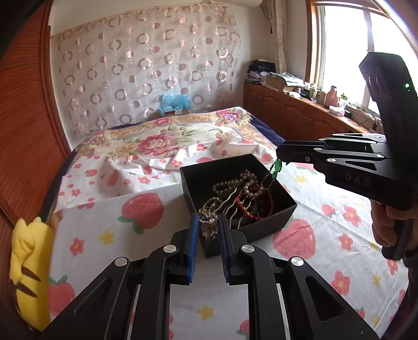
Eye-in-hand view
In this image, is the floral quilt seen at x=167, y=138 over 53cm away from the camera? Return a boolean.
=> True
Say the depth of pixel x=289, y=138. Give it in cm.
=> ~153.2cm.
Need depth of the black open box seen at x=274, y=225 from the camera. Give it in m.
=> ~0.197m.
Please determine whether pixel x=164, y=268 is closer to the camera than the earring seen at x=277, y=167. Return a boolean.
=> True
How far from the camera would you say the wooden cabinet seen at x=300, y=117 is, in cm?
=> ~130.1cm.
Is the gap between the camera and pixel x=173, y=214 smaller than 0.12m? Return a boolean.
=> False
